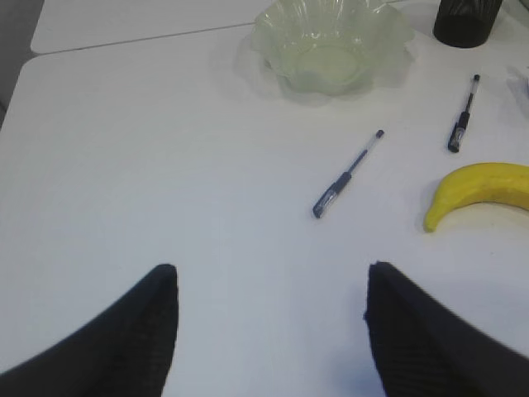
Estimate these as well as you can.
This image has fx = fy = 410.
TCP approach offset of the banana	10.9 inches
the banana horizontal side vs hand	Right
